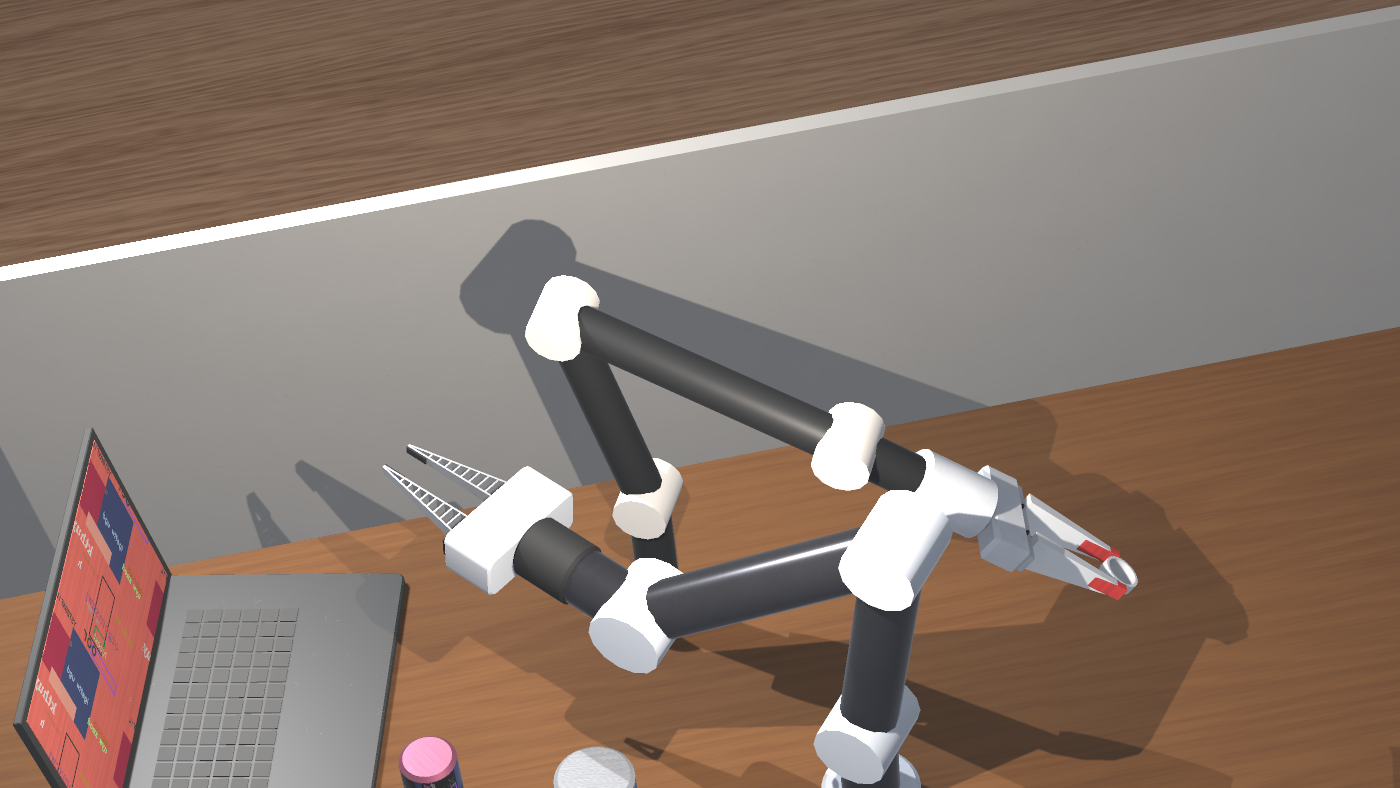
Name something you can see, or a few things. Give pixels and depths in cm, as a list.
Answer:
- laptop [199,662]: 330.0 cm

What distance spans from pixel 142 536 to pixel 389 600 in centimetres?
25.0

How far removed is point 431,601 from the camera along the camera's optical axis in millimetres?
3349

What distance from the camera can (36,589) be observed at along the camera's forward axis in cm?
359.1

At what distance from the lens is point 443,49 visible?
4906 millimetres

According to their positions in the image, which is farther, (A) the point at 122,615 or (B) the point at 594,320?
(A) the point at 122,615

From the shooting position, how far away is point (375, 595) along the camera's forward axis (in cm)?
334.4

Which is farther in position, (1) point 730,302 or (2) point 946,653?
(1) point 730,302

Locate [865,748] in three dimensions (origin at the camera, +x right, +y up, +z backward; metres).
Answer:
(0.147, -0.314, -3.002)

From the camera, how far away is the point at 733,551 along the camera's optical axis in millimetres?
3364

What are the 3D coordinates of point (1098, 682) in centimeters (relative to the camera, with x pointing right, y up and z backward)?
(37.9, -27.4, -321.6)

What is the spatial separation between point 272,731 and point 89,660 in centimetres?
19.4

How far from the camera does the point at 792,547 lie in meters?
2.890

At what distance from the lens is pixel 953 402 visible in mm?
3661

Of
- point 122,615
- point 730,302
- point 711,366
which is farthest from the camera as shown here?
point 730,302

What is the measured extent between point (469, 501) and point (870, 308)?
1.574 feet

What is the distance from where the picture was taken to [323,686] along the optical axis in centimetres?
326.9

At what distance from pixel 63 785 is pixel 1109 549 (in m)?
0.972
